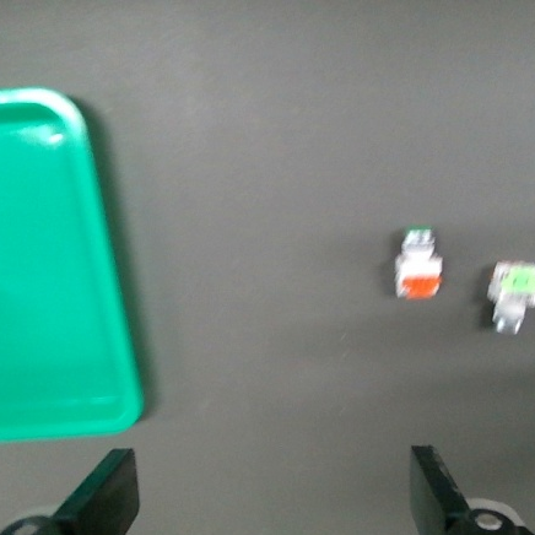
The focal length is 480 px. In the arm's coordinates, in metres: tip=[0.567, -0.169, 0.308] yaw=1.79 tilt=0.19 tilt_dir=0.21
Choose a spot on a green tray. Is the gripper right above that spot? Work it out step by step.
Green tray: at (7, 270)
Going straight down, the gripper lands at: (295, 274)
Offset right in the image ≈ -0.285 m
Offset up in the image ≈ 0.010 m
Image right, in the arm's axes = (cos(yaw), sin(yaw)) = (cos(1.79), sin(1.79)) = (-0.217, 0.976)
Image up, in the arm's axes = (-sin(yaw), cos(yaw)) = (-0.976, -0.217)
Move = offset right · image right + offset up · image up = -0.285 · (-0.217, 0.976) + 0.010 · (-0.976, -0.217) = (0.052, -0.280) m
Target = tip + move = (0.567, -0.169) + (0.052, -0.280) = (0.619, -0.449) m
Distance to move = √(0.052² + (-0.280)²) = 0.285 m
Lined up (within 0.02 m)? 0.285 ≥ 0.02, so no
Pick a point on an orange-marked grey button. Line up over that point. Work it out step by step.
Orange-marked grey button: at (420, 265)
Going straight down, the gripper lands at: (295, 274)
Offset right in the image ≈ 0.116 m
Offset up in the image ≈ 0.012 m
Image right, in the arm's axes = (cos(yaw), sin(yaw)) = (cos(1.79), sin(1.79)) = (-0.217, 0.976)
Image up, in the arm's axes = (-sin(yaw), cos(yaw)) = (-0.976, -0.217)
Move = offset right · image right + offset up · image up = 0.116 · (-0.217, 0.976) + 0.012 · (-0.976, -0.217) = (-0.037, 0.111) m
Target = tip + move = (0.567, -0.169) + (-0.037, 0.111) = (0.530, -0.058) m
Distance to move = √((-0.037)² + 0.111²) = 0.117 m
Already lined up (within 0.02 m)? 0.117 ≥ 0.02, so no
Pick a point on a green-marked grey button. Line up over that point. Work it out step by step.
Green-marked grey button: at (513, 286)
Going straight down, the gripper lands at: (295, 274)
Offset right in the image ≈ 0.206 m
Offset up in the image ≈ -0.009 m
Image right, in the arm's axes = (cos(yaw), sin(yaw)) = (cos(1.79), sin(1.79)) = (-0.217, 0.976)
Image up, in the arm's axes = (-sin(yaw), cos(yaw)) = (-0.976, -0.217)
Move = offset right · image right + offset up · image up = 0.206 · (-0.217, 0.976) + (-0.009) · (-0.976, -0.217) = (-0.036, 0.203) m
Target = tip + move = (0.567, -0.169) + (-0.036, 0.203) = (0.531, 0.034) m
Distance to move = √((-0.036)² + 0.203²) = 0.206 m
Already lined up (within 0.02 m)? 0.206 ≥ 0.02, so no
